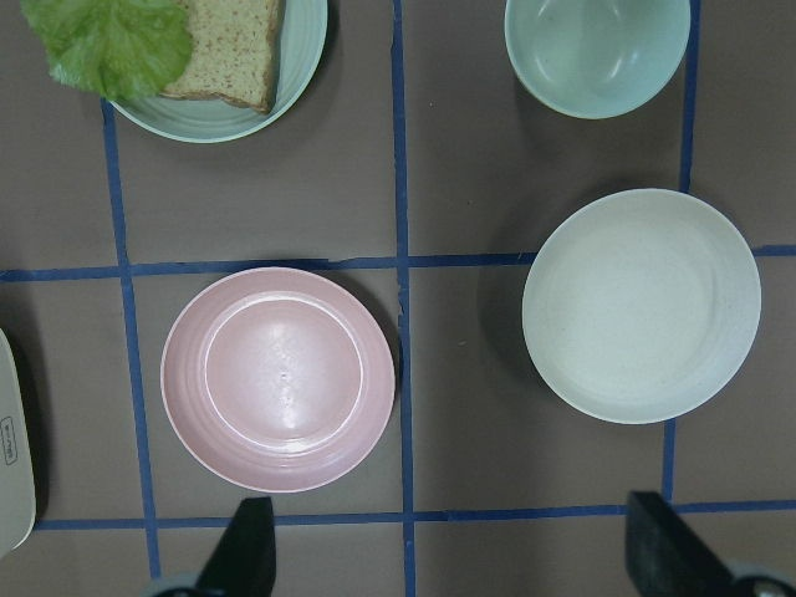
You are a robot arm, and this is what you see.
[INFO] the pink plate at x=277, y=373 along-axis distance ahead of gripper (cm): 35.3
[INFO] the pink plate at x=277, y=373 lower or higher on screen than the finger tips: higher
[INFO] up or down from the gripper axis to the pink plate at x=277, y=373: down
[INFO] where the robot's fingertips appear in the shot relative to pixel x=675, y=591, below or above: above
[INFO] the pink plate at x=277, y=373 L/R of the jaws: left
